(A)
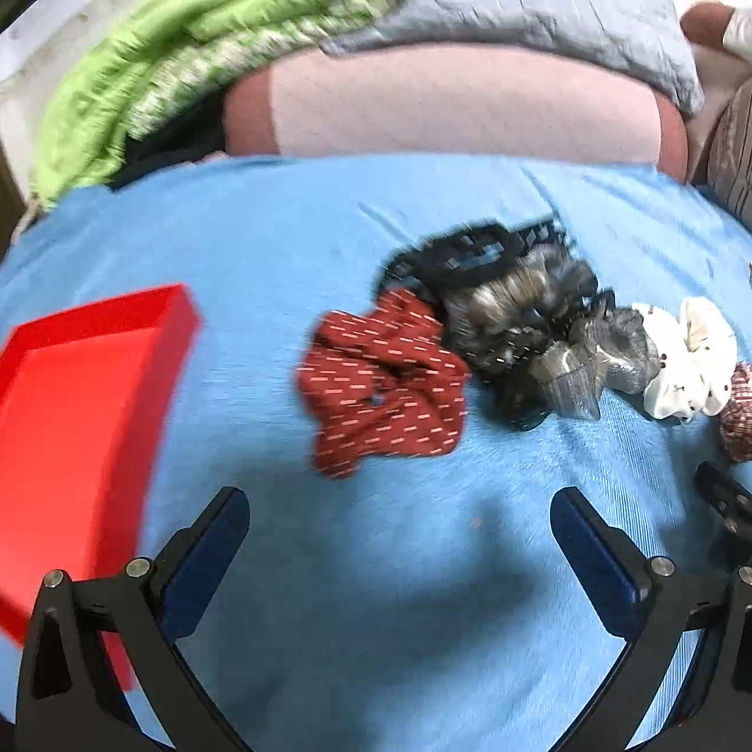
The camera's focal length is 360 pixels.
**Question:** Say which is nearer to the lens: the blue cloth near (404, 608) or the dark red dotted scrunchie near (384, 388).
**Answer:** the blue cloth

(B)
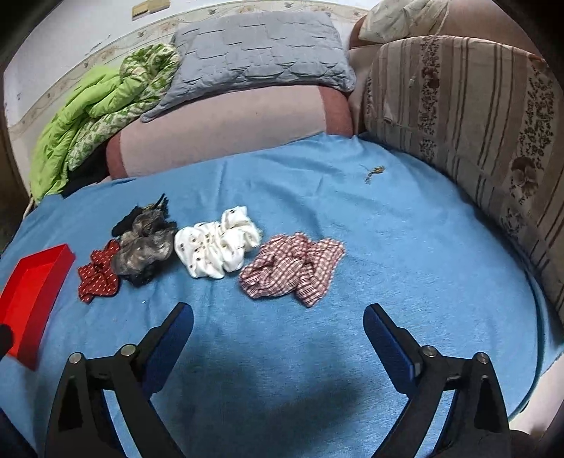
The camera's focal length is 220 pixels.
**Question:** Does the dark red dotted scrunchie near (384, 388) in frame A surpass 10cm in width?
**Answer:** no

